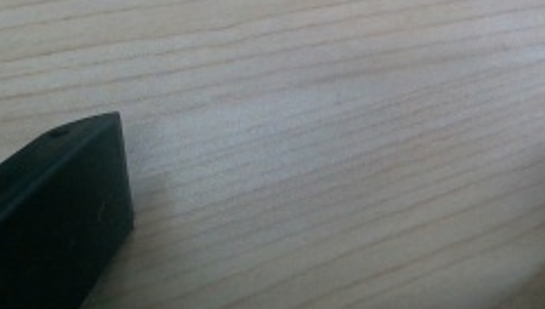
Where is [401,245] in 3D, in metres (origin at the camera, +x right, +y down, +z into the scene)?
(0.027, 0.019, 0.100)

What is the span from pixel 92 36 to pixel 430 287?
0.322ft

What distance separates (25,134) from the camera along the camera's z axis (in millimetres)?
116

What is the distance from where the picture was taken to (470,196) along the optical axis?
10.2cm

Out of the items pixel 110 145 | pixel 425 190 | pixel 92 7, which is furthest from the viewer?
pixel 92 7

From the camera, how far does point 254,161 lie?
10.8cm

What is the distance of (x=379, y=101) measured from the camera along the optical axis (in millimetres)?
110

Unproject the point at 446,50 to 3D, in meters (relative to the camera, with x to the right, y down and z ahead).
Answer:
(0.042, -0.025, 0.112)

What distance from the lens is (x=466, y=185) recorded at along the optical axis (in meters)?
0.103

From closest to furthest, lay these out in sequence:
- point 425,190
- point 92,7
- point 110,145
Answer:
point 110,145, point 425,190, point 92,7

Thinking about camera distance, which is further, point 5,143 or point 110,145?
point 5,143

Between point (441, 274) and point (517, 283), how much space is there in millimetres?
15

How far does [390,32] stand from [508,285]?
63 millimetres

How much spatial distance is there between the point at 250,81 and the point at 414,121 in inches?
1.55

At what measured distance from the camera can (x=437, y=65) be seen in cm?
11.1

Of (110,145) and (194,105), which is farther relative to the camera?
(194,105)

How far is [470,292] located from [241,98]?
6.5 cm

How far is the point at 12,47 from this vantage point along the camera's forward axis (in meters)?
0.123

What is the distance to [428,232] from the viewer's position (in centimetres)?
10.1

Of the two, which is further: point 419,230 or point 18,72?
point 18,72

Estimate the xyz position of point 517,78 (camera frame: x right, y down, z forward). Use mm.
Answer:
(58, -18, 109)

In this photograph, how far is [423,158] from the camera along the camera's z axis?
105 mm
